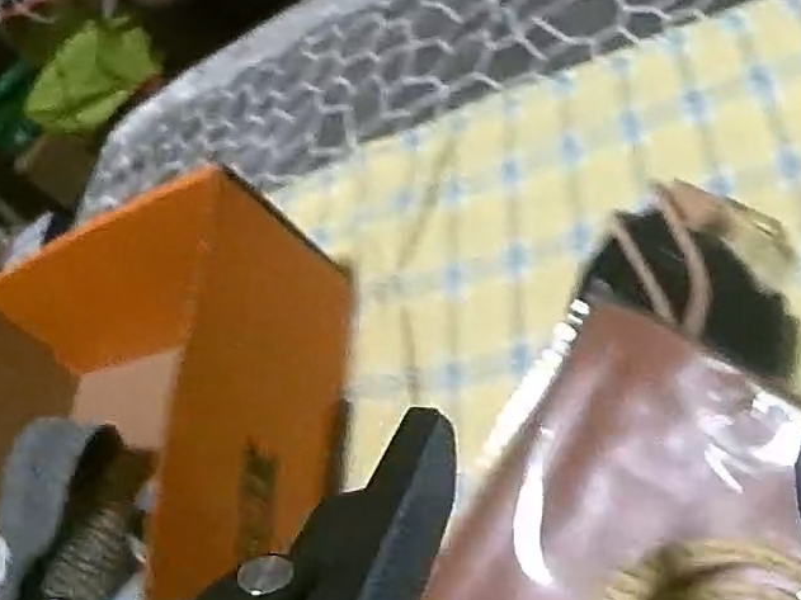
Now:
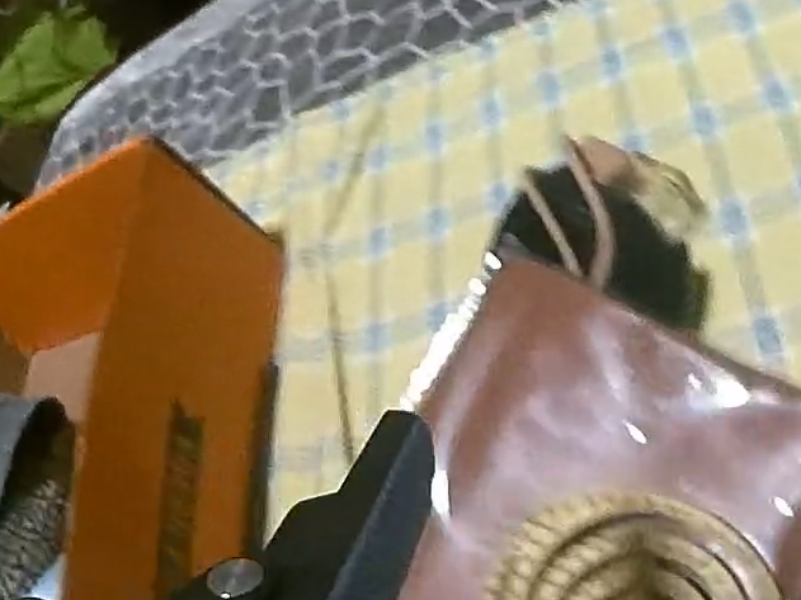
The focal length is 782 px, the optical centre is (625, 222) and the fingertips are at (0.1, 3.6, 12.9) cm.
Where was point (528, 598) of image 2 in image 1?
out of view
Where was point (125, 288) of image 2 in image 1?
[197, 325]
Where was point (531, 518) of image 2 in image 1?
[624, 567]
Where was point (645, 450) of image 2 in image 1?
[740, 501]
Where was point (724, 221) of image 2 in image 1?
out of view
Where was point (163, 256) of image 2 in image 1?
[227, 285]
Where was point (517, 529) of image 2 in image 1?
[609, 578]
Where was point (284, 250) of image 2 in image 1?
[354, 282]
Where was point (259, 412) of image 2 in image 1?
[331, 449]
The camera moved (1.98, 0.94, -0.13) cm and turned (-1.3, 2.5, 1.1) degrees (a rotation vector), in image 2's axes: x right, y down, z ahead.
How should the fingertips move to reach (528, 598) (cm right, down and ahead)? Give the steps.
Match in image 1: out of view, so can't triangulate
Estimated depth ≈ 20.8 cm
Right of the camera ≈ -2.8 cm
Down from the camera ≈ 11.0 cm
Offset = (right, down, depth) - fingertips = (-2.8, 11.0, 20.8) - (0.1, 3.6, 12.9) = (-2.9, 7.4, 7.9) cm
Would the fingertips close on that exact spot? no
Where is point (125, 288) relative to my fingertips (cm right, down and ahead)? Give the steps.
Match in image 1: (197, 325)
Lens distortion: too large to triangulate
Estimated depth ≈ 23.1 cm
Right of the camera ≈ -17.4 cm
Down from the camera ≈ 2.3 cm
Offset = (right, down, depth) - fingertips = (-17.4, 2.3, 23.1) - (0.1, 3.6, 12.9) = (-17.5, -1.3, 10.2) cm
Would the fingertips close on that exact spot? no
